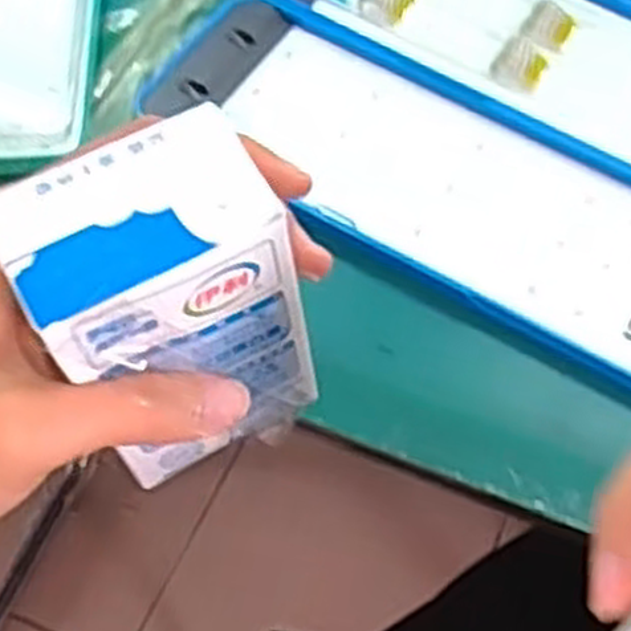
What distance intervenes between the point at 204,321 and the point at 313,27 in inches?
9.55

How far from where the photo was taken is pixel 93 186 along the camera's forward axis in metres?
0.264

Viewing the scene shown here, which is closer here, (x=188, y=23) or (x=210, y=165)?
(x=210, y=165)

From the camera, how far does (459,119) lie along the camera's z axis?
17.71 inches

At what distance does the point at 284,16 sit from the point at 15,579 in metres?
0.831

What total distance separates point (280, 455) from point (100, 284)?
0.937m

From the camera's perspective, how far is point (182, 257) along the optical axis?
255 mm

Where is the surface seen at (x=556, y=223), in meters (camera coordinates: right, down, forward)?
(0.097, -0.037, 0.417)

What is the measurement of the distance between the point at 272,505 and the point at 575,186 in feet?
2.456

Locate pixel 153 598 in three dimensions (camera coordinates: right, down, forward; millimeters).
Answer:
(-170, 299, 1116)

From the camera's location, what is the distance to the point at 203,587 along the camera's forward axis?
1.094 metres

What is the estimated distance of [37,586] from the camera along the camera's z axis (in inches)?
44.58

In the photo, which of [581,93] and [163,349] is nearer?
[163,349]

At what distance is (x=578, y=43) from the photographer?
0.466m

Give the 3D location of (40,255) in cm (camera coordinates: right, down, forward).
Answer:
(-6.3, -1.4, 25.5)

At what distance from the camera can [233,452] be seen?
47.30 inches

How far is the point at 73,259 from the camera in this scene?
25.4 cm

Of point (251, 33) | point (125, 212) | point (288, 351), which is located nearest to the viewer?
point (125, 212)

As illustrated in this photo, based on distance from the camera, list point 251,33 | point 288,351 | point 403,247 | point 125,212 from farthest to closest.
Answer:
point 251,33, point 403,247, point 288,351, point 125,212

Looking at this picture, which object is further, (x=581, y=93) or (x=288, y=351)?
(x=581, y=93)

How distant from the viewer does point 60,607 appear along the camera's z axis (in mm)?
1121

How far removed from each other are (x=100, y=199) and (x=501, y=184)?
21.2 cm

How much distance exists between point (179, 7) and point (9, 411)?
0.925 ft
